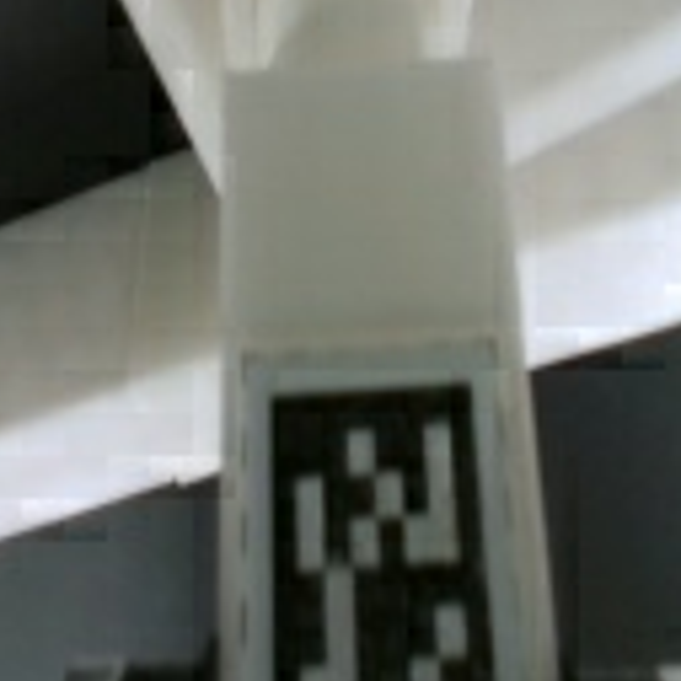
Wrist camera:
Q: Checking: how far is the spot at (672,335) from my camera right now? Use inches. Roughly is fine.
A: 8 in
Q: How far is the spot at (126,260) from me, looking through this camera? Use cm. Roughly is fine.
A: 16 cm
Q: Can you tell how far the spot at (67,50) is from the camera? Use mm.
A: 155 mm
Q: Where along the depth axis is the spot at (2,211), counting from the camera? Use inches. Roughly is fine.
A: 7 in
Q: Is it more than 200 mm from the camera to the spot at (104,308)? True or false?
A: false
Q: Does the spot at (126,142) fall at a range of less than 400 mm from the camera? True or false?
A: true
